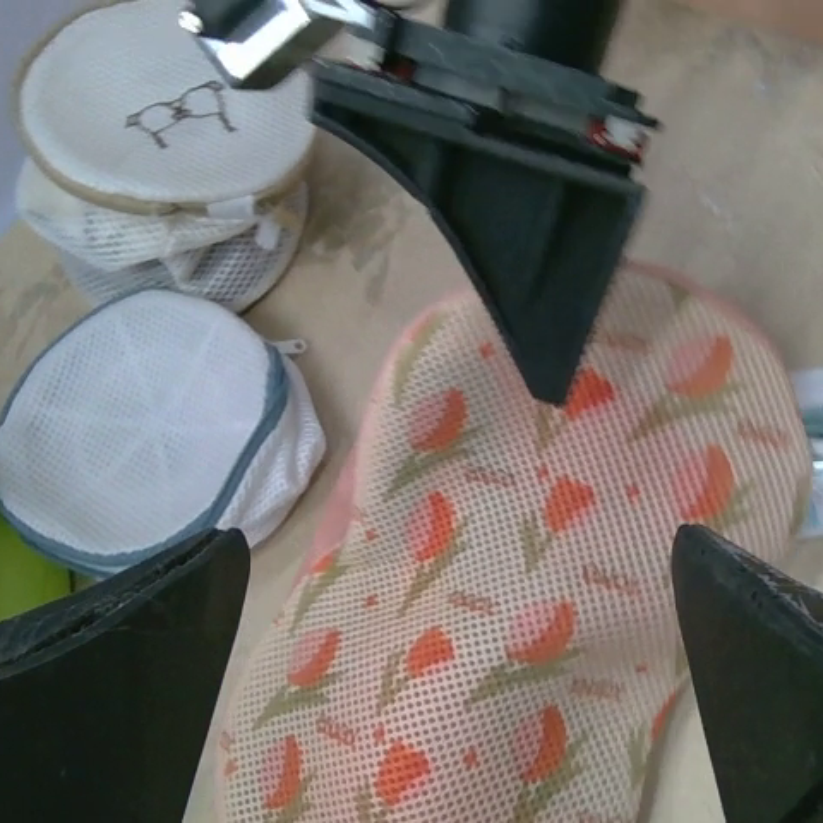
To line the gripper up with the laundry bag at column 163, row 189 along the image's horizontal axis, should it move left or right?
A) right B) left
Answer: B)
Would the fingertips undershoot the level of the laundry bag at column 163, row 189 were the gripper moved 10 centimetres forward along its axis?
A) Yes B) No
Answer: A)
